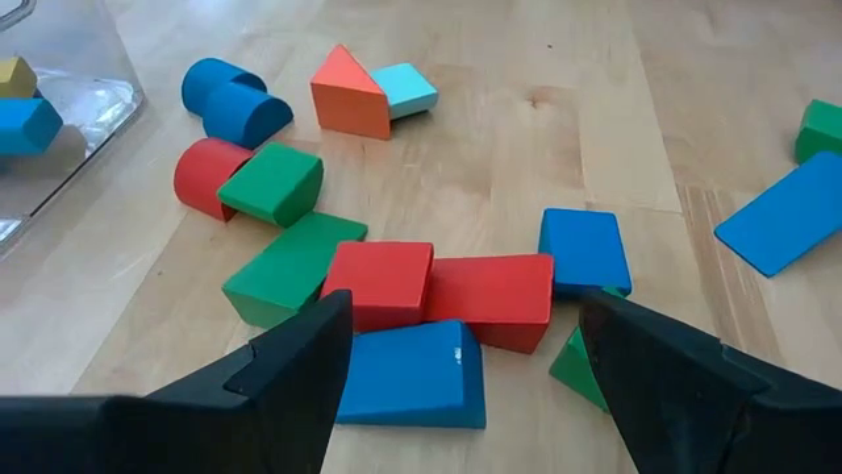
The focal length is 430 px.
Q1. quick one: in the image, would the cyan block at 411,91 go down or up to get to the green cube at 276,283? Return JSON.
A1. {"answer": "down"}

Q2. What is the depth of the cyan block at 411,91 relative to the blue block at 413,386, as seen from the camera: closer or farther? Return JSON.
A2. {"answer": "farther"}

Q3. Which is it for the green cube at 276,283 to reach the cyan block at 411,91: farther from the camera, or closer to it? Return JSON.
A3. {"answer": "farther"}

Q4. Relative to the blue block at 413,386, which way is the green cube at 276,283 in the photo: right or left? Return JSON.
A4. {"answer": "left"}

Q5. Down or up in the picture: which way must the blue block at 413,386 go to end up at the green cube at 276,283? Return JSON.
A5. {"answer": "up"}

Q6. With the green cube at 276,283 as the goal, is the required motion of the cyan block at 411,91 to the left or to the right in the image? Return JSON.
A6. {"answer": "left"}

